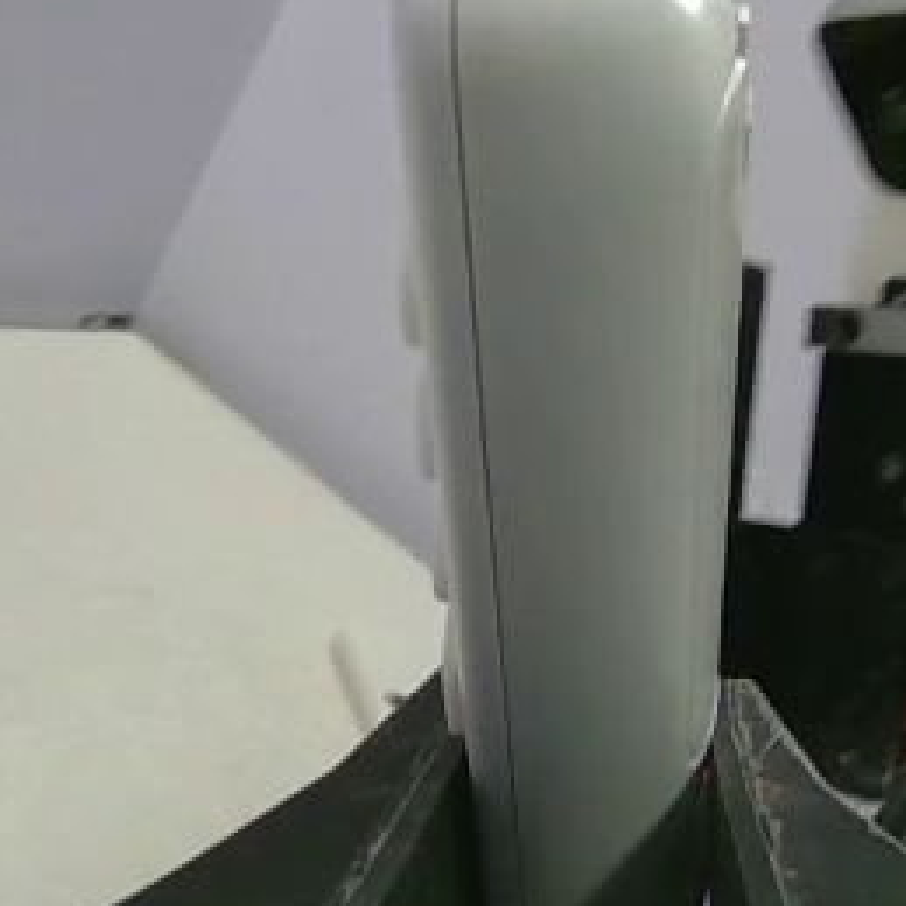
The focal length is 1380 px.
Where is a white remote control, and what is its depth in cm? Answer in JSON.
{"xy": [568, 26], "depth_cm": 8.0}
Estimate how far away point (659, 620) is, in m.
0.104
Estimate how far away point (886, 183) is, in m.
0.265
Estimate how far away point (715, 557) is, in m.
0.108
